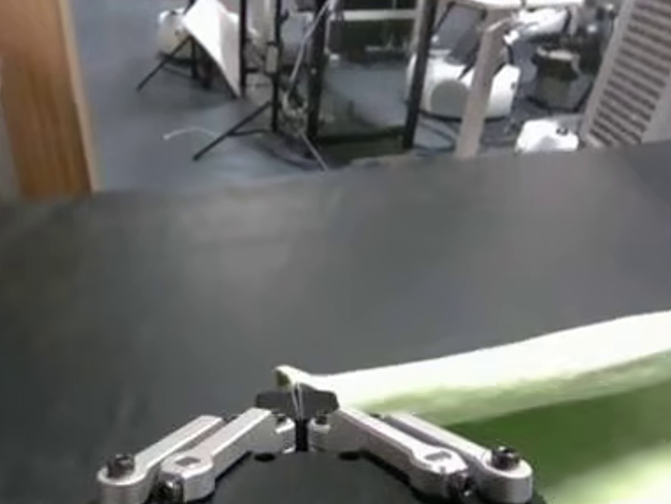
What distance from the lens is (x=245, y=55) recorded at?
3.33 m

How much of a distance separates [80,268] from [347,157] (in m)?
2.19

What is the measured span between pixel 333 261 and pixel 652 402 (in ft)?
0.86

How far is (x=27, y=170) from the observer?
109.5 cm

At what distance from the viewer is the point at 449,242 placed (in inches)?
22.76

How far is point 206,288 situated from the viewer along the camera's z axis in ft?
1.57

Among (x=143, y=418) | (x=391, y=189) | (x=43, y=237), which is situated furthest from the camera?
(x=391, y=189)

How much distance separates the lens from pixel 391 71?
12.422 ft

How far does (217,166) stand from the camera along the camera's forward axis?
8.034 feet

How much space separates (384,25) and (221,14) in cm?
127.3

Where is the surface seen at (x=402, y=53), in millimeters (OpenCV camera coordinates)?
(453, -1380, 4130)

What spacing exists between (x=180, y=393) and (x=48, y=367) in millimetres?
98

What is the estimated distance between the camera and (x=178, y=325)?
1.435 ft

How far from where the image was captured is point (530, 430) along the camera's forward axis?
1.254 feet

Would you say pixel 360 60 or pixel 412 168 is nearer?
pixel 412 168

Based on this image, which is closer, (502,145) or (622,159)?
(622,159)

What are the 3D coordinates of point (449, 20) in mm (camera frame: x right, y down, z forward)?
(687, -1414, 3647)

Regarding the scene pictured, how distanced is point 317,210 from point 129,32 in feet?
13.89

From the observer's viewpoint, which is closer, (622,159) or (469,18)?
(622,159)

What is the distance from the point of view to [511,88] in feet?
9.93

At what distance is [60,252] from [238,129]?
7.715 feet

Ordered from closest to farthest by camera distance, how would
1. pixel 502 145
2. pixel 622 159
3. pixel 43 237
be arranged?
pixel 43 237 → pixel 622 159 → pixel 502 145

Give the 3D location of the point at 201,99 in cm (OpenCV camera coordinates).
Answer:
(-74.2, -83.7, 313.5)
